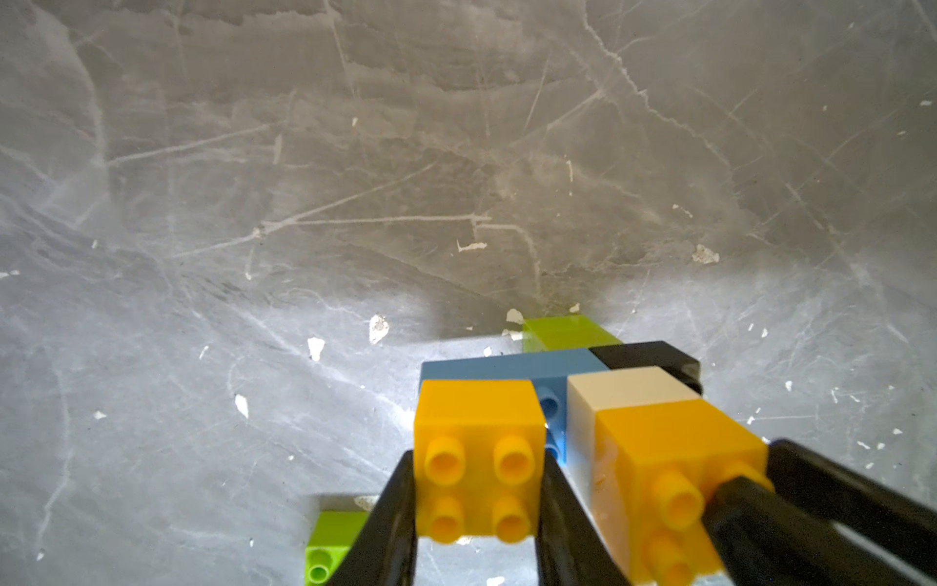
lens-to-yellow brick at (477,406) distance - 8.6 cm
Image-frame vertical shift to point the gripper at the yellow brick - Up
